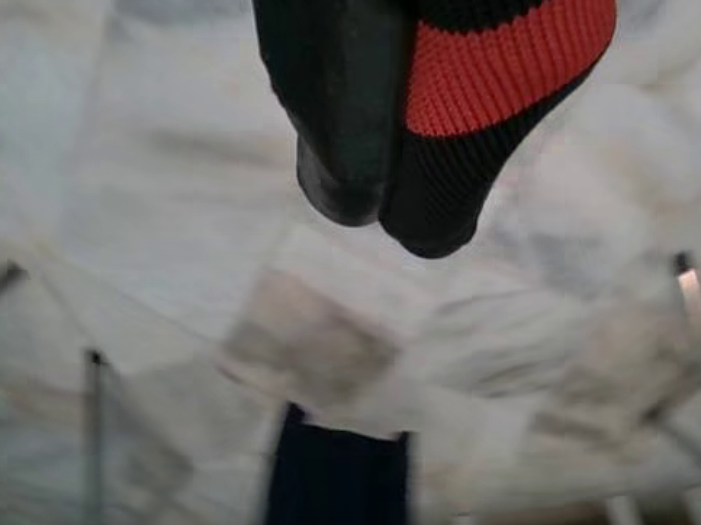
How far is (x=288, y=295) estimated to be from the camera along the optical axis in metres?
0.98

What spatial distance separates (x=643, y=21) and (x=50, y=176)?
0.84 metres

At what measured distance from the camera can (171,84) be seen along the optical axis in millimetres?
781

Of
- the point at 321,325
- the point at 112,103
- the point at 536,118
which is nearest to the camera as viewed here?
the point at 536,118

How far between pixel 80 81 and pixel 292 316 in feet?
1.58

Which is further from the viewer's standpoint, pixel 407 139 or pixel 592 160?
pixel 592 160

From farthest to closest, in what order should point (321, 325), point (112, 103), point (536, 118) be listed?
point (321, 325) > point (112, 103) > point (536, 118)

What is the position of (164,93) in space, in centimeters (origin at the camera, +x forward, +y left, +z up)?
(78.9, 24.9, 22.8)

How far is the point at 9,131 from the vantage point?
2.728 ft

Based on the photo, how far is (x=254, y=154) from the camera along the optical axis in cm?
83.2

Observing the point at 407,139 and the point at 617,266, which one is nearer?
the point at 407,139

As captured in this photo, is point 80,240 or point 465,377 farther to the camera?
point 465,377

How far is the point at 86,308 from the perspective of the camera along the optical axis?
1009 millimetres

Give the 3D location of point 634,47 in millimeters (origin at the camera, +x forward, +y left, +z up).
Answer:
(725, -368, 279)

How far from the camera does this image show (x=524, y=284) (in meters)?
0.96

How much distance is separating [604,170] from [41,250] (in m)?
0.87

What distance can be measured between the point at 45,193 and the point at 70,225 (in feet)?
0.19

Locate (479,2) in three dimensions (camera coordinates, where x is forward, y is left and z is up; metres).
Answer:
(0.068, -0.015, 0.031)

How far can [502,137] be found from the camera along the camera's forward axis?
63 millimetres

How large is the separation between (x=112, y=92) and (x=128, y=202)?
16.7 centimetres

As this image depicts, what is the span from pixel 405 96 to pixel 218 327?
3.297ft

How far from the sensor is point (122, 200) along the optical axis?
88.2 centimetres

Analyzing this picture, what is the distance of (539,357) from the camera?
1076 millimetres
